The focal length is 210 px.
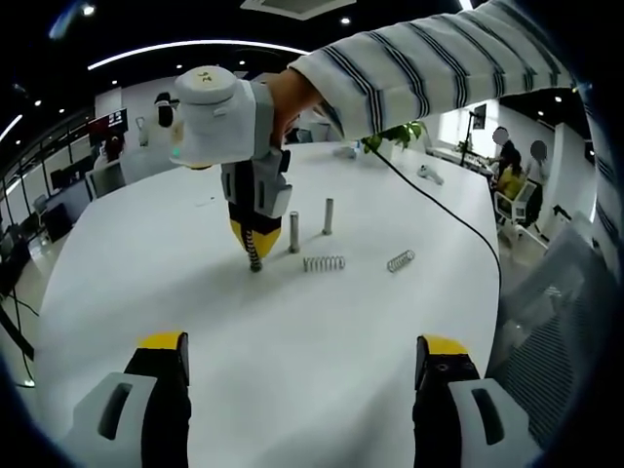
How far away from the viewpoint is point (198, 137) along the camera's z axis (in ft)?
0.347

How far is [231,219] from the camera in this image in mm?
228

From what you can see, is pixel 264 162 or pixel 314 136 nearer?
pixel 264 162

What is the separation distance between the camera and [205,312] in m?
0.195

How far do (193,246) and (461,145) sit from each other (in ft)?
14.733

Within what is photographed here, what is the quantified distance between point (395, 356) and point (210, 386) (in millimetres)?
168

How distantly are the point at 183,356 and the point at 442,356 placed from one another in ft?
0.429

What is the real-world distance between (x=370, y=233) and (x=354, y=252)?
6.7 centimetres

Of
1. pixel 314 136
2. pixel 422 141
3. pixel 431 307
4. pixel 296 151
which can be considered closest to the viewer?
pixel 431 307

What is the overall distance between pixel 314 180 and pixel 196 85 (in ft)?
1.671

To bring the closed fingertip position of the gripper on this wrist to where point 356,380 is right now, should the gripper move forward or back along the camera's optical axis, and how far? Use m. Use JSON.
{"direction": "forward", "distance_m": 0.027}

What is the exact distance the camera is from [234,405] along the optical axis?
0.119 meters

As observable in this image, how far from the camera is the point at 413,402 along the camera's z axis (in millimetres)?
117

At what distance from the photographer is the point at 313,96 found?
0.147m

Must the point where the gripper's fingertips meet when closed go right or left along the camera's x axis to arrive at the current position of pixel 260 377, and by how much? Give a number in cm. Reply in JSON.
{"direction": "left", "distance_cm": 4.2}

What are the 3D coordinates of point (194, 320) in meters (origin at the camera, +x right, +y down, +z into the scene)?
(-0.120, 0.082, 0.185)

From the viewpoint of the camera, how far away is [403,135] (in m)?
0.682

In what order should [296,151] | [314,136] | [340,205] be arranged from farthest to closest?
[314,136]
[296,151]
[340,205]

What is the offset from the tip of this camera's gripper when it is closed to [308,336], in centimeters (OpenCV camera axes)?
(-0.2, 3.0, 6.5)

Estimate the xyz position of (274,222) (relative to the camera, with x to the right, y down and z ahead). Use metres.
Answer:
(-0.032, -0.020, 0.201)

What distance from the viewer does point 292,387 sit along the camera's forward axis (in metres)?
0.138

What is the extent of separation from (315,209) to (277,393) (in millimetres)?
338

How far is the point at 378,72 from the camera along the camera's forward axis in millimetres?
128

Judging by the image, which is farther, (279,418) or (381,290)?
(381,290)

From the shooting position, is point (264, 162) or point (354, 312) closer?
point (264, 162)

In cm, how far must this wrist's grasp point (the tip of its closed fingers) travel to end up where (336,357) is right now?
6.8

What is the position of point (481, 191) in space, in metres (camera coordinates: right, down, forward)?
(0.851, -0.252, 0.718)
